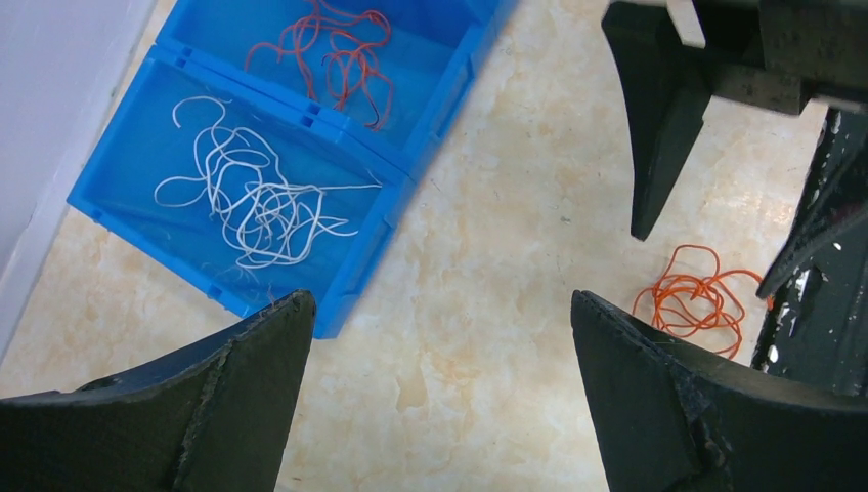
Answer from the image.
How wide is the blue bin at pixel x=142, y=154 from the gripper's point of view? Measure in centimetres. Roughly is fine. ~15 centimetres
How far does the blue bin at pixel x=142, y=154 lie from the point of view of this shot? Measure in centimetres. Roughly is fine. ~39 centimetres
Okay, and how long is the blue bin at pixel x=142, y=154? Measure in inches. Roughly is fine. ~10 inches
